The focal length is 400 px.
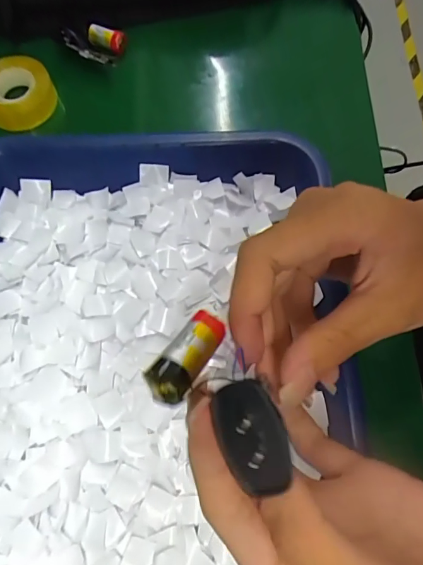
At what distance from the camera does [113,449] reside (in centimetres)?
22.2

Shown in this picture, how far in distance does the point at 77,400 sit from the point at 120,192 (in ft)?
0.48

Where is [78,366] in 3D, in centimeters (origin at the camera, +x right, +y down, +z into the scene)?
(-7.6, 4.8, 23.0)

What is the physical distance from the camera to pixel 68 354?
0.23 meters

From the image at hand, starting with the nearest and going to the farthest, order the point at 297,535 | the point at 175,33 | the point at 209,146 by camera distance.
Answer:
the point at 297,535
the point at 209,146
the point at 175,33

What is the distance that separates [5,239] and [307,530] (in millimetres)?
257

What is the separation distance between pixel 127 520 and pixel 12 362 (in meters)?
0.11

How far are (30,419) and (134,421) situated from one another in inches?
2.27

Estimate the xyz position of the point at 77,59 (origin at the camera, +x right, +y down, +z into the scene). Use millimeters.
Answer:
(-110, -183, 329)

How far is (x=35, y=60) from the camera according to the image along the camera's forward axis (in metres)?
0.31

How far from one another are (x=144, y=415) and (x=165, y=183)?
0.16 m

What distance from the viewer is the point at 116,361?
0.753ft

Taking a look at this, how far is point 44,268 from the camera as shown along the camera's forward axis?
0.26m

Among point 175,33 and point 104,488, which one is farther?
point 175,33

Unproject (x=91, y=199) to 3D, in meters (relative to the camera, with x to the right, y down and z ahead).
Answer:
(-0.086, -0.060, 0.289)

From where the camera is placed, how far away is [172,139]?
27.4cm

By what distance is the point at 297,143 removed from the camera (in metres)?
0.27

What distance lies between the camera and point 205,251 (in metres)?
0.26

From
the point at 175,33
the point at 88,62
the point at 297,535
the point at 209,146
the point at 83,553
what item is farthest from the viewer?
the point at 175,33

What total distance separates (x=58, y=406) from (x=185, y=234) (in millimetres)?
130

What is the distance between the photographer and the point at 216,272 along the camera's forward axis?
255 millimetres

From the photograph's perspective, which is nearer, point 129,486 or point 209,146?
point 129,486

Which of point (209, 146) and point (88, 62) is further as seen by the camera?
point (88, 62)
